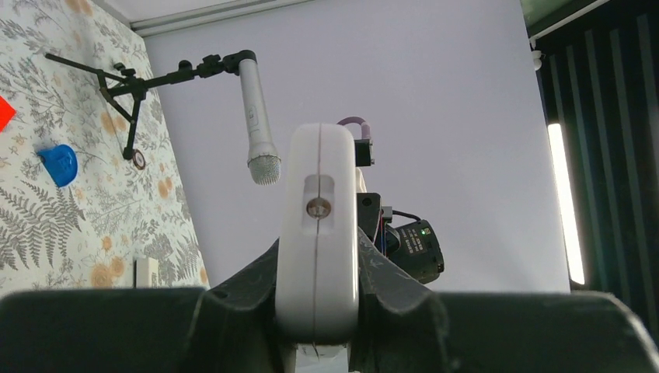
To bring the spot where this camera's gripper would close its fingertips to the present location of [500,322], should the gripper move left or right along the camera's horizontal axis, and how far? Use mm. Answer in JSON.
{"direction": "right", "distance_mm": 19}

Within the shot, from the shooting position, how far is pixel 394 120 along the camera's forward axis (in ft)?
2.824

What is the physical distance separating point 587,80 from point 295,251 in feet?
8.847

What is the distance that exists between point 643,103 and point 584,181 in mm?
599

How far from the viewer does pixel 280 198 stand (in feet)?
2.823

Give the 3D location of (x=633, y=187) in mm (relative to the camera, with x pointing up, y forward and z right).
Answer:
(14, 1916, 1755)

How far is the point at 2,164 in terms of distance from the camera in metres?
0.349

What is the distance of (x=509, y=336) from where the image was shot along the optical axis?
0.031 m

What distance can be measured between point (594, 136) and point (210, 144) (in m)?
2.387

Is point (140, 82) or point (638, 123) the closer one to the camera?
point (140, 82)

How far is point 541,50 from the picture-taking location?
2352 mm

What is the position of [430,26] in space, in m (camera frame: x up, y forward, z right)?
(0.419, 0.849, 0.253)

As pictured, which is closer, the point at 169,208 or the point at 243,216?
the point at 169,208

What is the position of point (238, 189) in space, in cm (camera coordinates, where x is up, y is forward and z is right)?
(0.0, 85.2, -23.7)

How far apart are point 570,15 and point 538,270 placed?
1980 mm

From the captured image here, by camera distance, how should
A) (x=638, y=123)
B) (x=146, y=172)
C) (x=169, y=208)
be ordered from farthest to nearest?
(x=638, y=123) > (x=169, y=208) > (x=146, y=172)

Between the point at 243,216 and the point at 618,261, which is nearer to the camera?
the point at 243,216

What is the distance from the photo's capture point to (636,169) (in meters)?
1.878

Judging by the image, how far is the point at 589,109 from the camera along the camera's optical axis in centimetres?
211.1

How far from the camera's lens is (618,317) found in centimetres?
3.2

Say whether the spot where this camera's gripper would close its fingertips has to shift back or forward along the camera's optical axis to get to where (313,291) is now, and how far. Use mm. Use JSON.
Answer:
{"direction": "back", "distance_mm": 83}

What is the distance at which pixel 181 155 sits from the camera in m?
0.837

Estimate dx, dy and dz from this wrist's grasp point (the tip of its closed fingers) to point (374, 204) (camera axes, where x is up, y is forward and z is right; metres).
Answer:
(0.008, 0.101, 0.034)

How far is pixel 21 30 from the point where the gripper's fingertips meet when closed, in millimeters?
521

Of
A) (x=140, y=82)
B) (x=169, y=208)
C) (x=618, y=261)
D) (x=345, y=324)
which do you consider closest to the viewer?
(x=345, y=324)

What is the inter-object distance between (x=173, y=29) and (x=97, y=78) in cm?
35.7

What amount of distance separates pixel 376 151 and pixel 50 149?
2.146 feet
